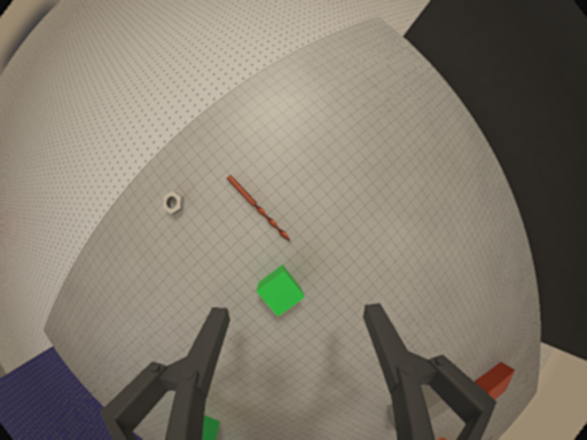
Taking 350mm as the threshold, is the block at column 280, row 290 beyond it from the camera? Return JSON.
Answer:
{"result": false}
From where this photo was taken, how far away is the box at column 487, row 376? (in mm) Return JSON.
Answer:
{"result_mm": 195}
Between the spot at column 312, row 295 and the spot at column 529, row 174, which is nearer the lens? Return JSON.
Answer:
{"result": "spot at column 312, row 295"}
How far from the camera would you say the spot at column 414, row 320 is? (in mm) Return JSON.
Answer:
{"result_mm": 187}
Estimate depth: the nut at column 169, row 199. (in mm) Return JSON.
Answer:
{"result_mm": 162}
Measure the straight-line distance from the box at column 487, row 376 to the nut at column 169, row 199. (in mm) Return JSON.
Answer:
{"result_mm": 503}
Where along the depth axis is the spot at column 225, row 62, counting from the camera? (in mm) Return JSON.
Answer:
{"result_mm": 848}
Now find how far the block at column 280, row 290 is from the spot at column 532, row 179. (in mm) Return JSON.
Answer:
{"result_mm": 578}
